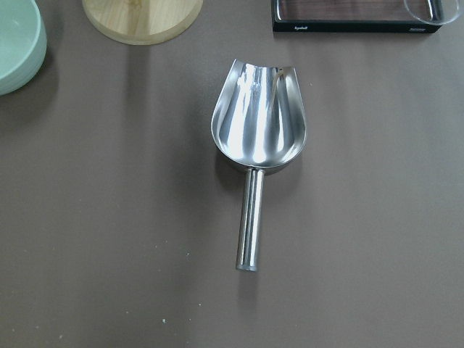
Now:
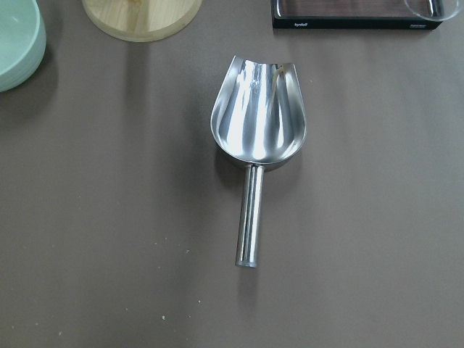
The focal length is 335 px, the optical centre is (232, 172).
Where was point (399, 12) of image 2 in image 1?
[399, 16]
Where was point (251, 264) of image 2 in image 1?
[251, 268]
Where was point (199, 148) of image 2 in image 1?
[199, 151]
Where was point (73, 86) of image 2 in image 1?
[74, 89]
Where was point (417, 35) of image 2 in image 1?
[418, 38]
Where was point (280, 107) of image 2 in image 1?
[280, 111]
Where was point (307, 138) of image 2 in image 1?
[307, 142]
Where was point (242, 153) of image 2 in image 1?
[242, 156]
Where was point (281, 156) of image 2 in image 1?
[281, 159]
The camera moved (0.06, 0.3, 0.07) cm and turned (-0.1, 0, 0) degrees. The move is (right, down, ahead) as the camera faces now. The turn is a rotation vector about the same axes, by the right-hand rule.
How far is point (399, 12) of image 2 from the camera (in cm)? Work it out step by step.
In image 1: (399, 16)
Lens distortion: small
With the camera's turn undone = (399, 16) rotated by (0.1, 0, 0) degrees = (399, 15)
Disparity in y = 15 - 12 = 3 px, too small to triangulate
Depth by eye ≈ 40.3 cm
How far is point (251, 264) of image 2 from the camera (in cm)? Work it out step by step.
In image 1: (251, 268)
Lens distortion: small
With the camera's turn undone = (251, 268) rotated by (0.1, 0, 0) degrees = (251, 267)
Disparity in y = 267 - 264 = 3 px, too small to triangulate
Depth by eye ≈ 28.1 cm
